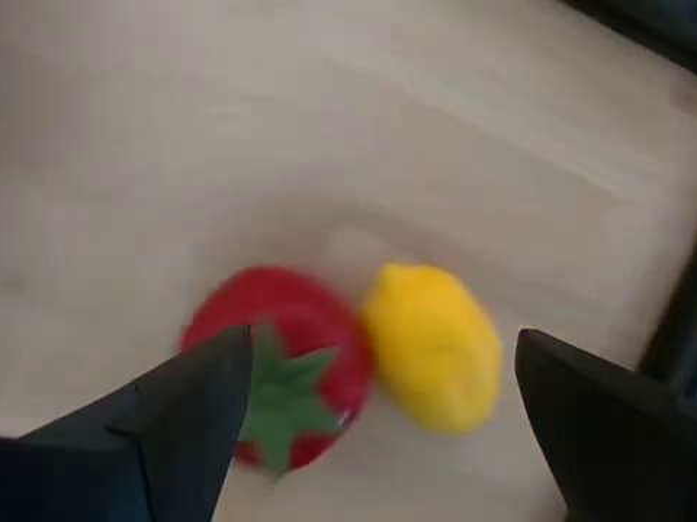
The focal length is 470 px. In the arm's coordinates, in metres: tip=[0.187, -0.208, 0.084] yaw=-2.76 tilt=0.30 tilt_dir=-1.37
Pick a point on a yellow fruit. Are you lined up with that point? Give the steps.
Yellow fruit: pixel (431, 348)
Spot straight below the gripper: (366, 302)
Gap right in the picture ≈ 0.022 m
Gap up in the picture ≈ -0.013 m
Picture right, in the arm's axes = (cos(yaw), sin(yaw)) = (cos(-2.76), sin(-2.76)) = (-0.928, -0.372)
Picture up, in the arm's axes = (-sin(yaw), cos(yaw)) = (0.372, -0.928)
Move = gap right · picture right + gap up · picture up = 0.022 · (-0.928, -0.372) + (-0.013) · (0.372, -0.928) = (-0.025, 0.004) m
New position = tip + move = (0.187, -0.208) + (-0.025, 0.004) = (0.162, -0.204) m
Length of the move = √((-0.025)² + 0.004²) = 0.025 m
Lined up (within 0.02 m)? 0.025 ≥ 0.02, so no
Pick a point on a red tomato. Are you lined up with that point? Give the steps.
Red tomato: pixel (270, 369)
Spot straight below the gripper: (366, 302)
Gap right in the picture ≈ -0.031 m
Gap up in the picture ≈ -0.016 m
Picture right, in the arm's axes = (cos(yaw), sin(yaw)) = (cos(-2.76), sin(-2.76)) = (-0.928, -0.372)
Picture up, in the arm's axes = (-sin(yaw), cos(yaw)) = (0.372, -0.928)
Move = gap right · picture right + gap up · picture up = -0.031 · (-0.928, -0.372) + (-0.016) · (0.372, -0.928) = (0.023, 0.026) m
New position = tip + move = (0.187, -0.208) + (0.023, 0.026) = (0.210, -0.182) m
Length of the move = √(0.023² + 0.026²) = 0.035 m
Lined up (within 0.02 m)? 0.035 ≥ 0.02, so no
